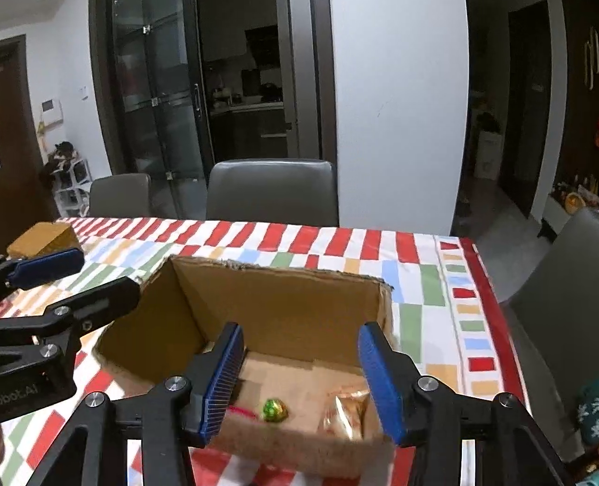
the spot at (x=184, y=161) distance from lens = 1.70 m.
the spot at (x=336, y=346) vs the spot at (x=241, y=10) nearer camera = The spot at (x=336, y=346).
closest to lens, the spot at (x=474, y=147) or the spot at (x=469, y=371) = The spot at (x=469, y=371).
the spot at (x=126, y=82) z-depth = 1.45 m.
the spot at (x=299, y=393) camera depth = 0.31 m.
